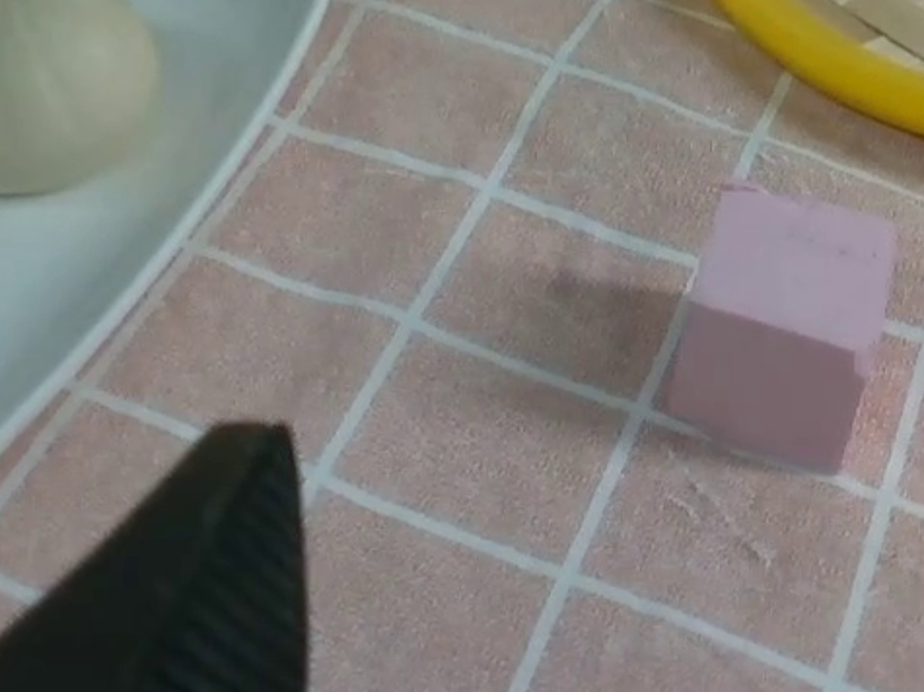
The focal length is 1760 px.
Determine the physical width of the pink cube near x=792, y=278.
A) 0.033m B) 0.016m C) 0.068m D) 0.138m
A) 0.033m
The pink cube near x=792, y=278 — real length?
A) 0.047m B) 0.012m C) 0.024m
A) 0.047m
